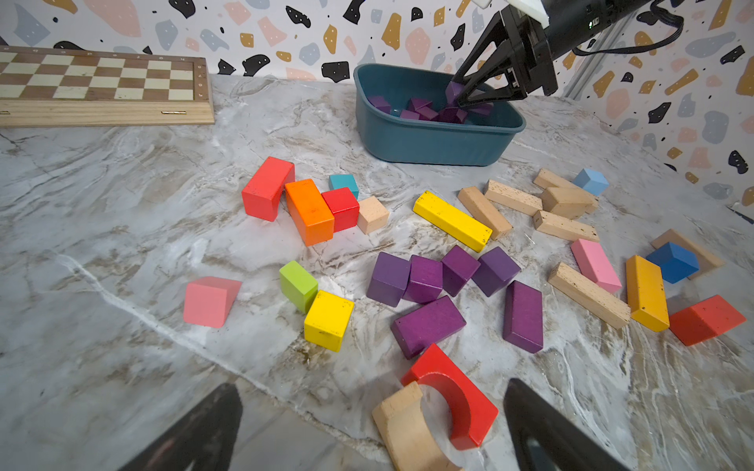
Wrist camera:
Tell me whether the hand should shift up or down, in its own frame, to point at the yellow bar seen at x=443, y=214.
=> down
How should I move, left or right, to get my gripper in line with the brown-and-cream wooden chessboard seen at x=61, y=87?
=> left
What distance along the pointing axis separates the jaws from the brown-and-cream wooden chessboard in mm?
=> 266
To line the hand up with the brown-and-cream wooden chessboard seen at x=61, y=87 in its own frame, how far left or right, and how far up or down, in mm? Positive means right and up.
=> -337, 102
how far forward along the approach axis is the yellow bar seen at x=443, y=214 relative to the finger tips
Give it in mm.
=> 224
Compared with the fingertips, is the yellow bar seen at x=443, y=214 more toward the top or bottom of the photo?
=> top
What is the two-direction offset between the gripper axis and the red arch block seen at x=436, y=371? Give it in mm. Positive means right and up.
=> 43, -67
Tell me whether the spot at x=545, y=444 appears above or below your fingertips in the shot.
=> below
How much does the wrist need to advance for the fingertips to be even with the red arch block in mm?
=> 63
